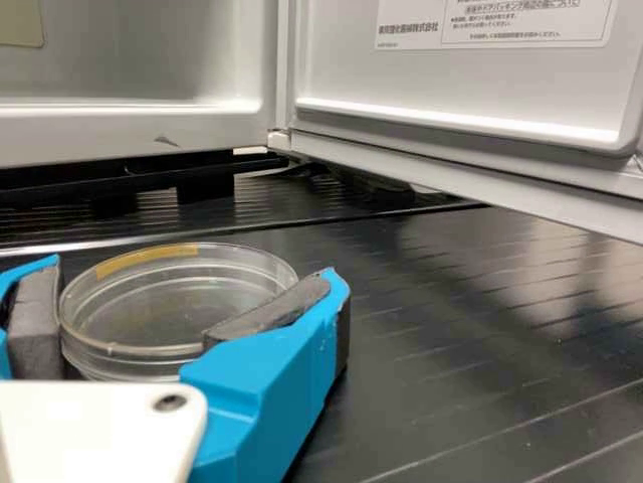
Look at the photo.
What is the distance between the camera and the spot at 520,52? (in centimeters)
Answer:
It's about 23.4 cm away.
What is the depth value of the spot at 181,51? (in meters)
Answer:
About 0.493 m.
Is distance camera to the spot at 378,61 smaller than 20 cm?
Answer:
no
